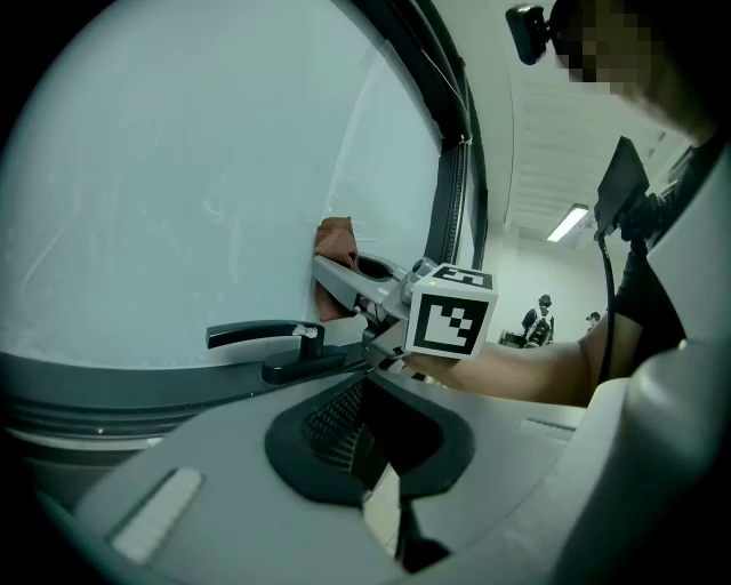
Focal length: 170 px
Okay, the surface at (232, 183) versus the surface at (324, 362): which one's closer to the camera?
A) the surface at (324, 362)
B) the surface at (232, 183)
B
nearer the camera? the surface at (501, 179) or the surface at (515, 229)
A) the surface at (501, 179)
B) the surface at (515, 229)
A
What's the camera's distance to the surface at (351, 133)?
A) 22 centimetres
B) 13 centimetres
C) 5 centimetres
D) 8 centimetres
A
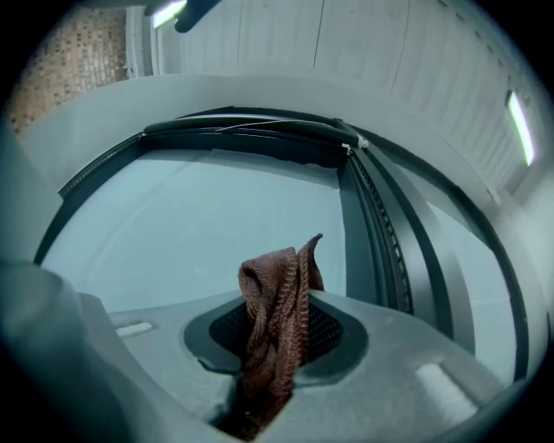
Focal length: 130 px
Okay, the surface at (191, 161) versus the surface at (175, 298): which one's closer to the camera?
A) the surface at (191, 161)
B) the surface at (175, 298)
B
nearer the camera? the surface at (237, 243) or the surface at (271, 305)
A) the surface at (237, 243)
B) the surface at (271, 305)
B
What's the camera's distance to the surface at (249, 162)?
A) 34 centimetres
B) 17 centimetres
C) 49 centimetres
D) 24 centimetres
A
